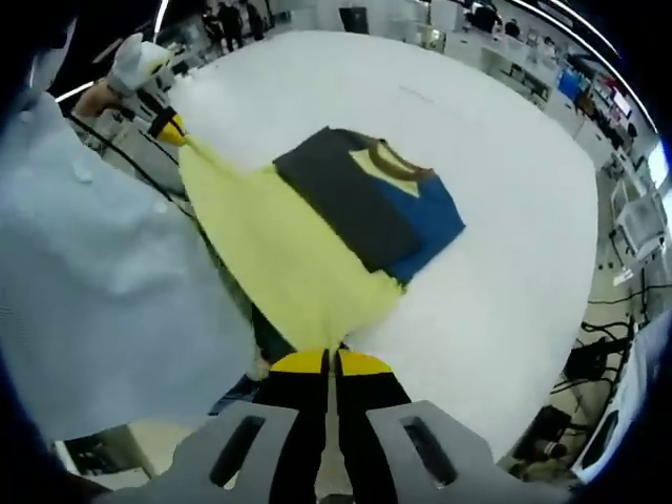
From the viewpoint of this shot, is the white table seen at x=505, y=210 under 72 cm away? Yes.
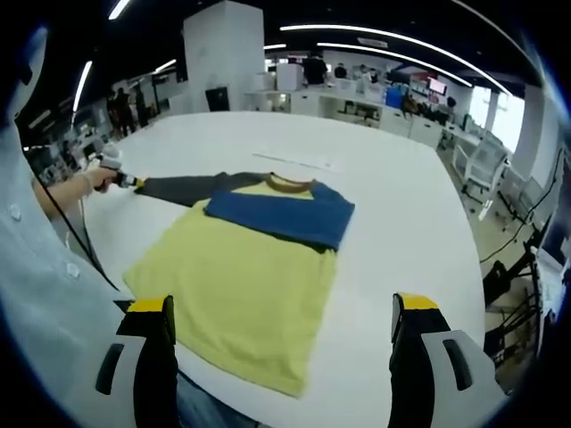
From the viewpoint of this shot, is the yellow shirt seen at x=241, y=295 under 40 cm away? Yes.
